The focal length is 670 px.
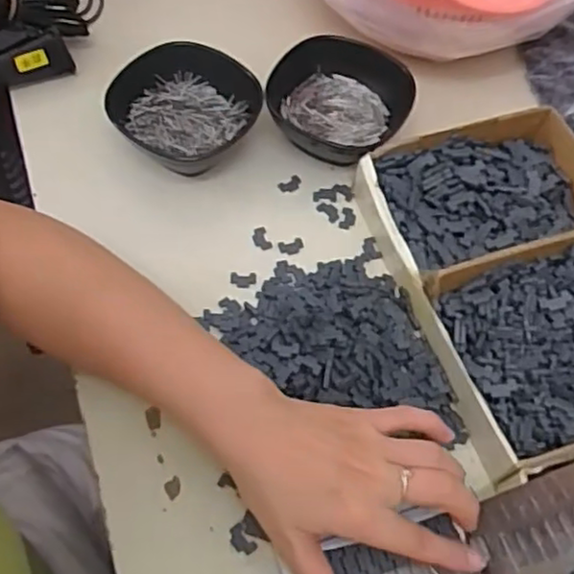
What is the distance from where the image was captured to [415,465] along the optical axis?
364 mm

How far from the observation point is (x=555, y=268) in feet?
1.494

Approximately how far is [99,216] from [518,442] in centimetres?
33.6

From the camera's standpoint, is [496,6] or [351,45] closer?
[496,6]

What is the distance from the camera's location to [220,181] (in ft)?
1.714

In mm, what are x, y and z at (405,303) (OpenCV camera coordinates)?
(82, 12, 472)

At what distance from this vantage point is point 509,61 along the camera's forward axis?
0.600m

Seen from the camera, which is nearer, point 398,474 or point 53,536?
point 398,474

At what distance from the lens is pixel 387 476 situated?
36.2 centimetres

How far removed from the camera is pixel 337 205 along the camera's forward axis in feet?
1.702

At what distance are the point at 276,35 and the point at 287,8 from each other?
0.028m

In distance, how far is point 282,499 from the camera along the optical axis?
1.180ft

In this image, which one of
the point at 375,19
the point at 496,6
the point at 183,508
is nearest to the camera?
the point at 183,508

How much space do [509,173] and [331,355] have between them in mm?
209

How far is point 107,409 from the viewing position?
42.8 cm

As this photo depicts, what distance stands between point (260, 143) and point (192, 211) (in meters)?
0.081

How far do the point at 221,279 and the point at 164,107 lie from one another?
0.482 ft

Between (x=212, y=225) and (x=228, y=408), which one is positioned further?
(x=212, y=225)

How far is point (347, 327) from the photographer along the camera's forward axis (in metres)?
0.451

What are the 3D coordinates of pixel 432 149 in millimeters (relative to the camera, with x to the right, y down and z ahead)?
(109, -104, 508)

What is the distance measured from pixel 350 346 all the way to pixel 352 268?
6.7 centimetres

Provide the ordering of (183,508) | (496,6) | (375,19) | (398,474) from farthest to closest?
(375,19) > (496,6) > (183,508) > (398,474)

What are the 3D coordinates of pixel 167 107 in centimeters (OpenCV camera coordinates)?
(-9.3, -13.9, 51.9)
